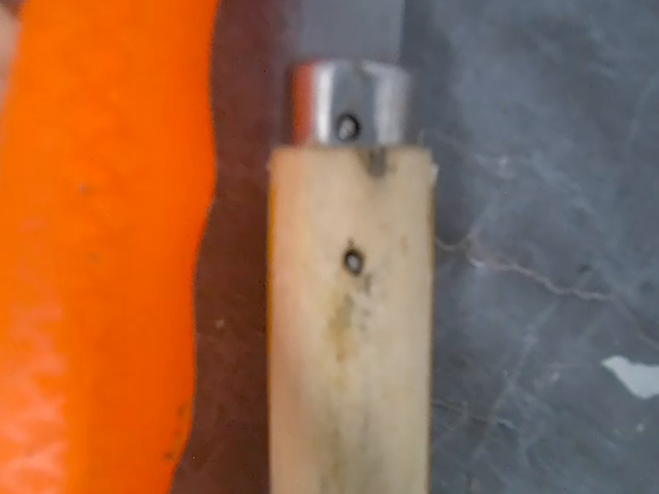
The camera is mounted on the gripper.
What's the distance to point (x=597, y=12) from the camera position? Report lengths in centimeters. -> 7.4
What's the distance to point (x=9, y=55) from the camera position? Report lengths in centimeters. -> 6.2
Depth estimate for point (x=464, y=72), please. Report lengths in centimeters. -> 7.6
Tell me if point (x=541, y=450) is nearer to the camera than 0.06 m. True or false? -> False
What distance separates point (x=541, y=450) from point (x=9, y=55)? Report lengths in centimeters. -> 8.9
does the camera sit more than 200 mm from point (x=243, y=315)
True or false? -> False
